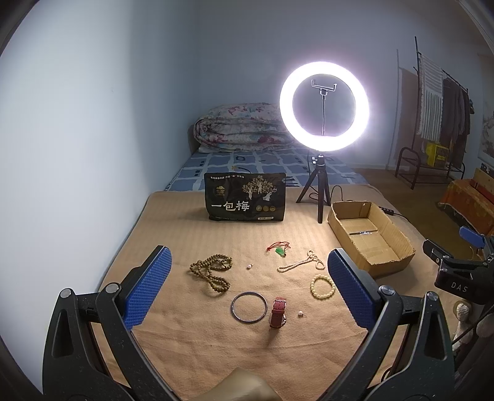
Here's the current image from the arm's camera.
Query: Find the red-strapped watch in the camera frame (x right, y down, z forward) and report its coordinates in centimetres.
Result: 4.9, 19.1, 26.3
Query: What are the camera-frame x, y, z coordinates of the black pouch, in centimetres? The axes are x right, y down, z forward.
Result: -0.6, 1.0, 55.1
